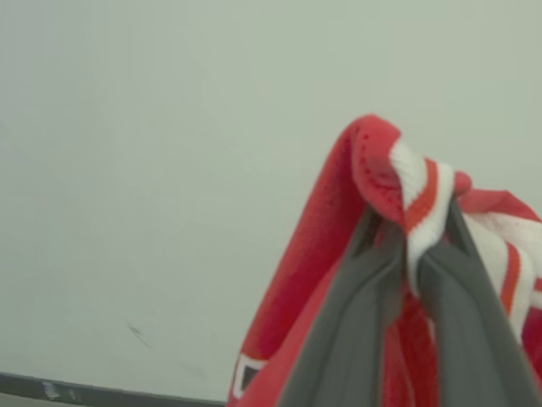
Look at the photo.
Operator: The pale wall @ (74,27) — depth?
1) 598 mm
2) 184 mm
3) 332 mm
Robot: 1)
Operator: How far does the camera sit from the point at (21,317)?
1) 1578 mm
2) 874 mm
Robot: 2)
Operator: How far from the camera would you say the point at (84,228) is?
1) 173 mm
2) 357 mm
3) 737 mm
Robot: 3)
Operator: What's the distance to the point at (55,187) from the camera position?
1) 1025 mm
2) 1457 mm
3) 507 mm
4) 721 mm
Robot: 4)
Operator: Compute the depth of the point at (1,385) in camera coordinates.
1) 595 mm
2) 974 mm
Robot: 2)
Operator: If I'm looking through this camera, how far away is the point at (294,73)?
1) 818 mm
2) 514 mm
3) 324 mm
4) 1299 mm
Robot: 2)
